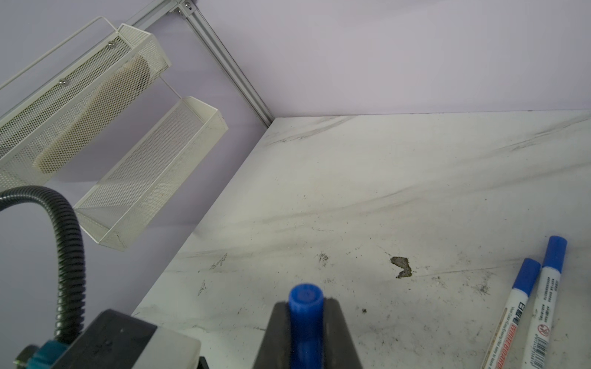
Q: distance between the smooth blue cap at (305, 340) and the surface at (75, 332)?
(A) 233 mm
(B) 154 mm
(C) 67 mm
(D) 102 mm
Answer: D
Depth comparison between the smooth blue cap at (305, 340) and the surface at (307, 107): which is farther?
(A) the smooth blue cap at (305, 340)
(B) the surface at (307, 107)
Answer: B
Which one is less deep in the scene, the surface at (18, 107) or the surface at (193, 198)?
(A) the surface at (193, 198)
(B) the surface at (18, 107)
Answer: B
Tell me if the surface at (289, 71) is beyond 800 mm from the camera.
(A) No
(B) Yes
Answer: A
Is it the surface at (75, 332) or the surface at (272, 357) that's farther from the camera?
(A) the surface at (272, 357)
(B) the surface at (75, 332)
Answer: B
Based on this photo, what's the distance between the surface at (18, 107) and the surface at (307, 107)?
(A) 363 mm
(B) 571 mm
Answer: B
